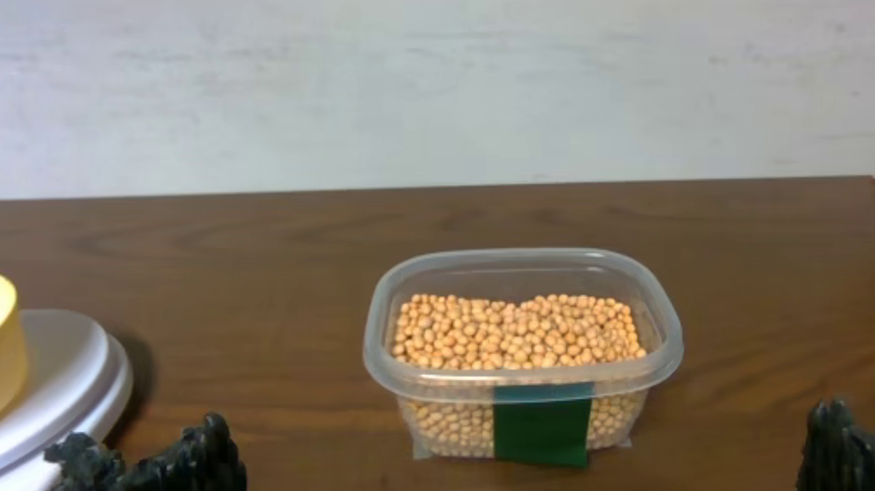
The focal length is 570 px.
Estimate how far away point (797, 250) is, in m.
0.492
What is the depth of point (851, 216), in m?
0.548
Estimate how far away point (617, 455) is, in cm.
30.4
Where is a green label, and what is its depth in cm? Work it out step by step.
Position in the image: (539, 425)
Opposite edges: (495, 425), (587, 425)
Apparent span = 587 - 495 = 92 px
Real span ~ 4.5 cm
Distance from the camera = focal length * real span / apparent span = 570 * 4.5 / 92 = 27.9 cm
